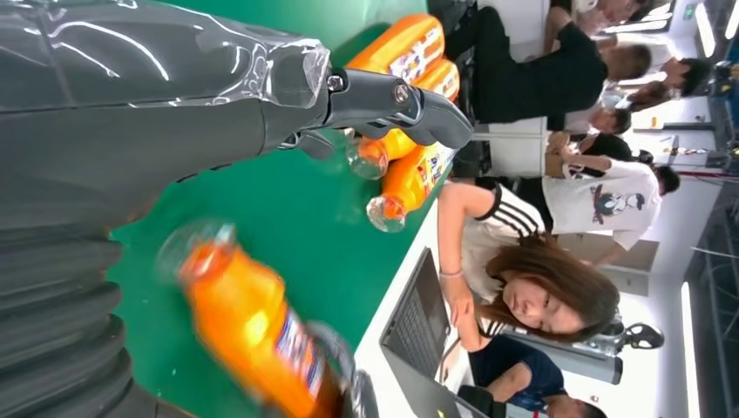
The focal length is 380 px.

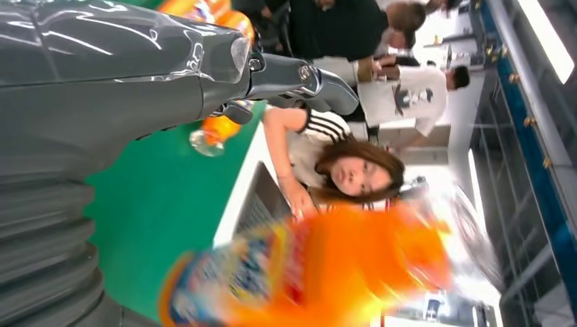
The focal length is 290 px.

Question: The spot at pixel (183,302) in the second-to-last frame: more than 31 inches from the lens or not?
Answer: Nope.

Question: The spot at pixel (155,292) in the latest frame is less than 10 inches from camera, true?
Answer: Nope.

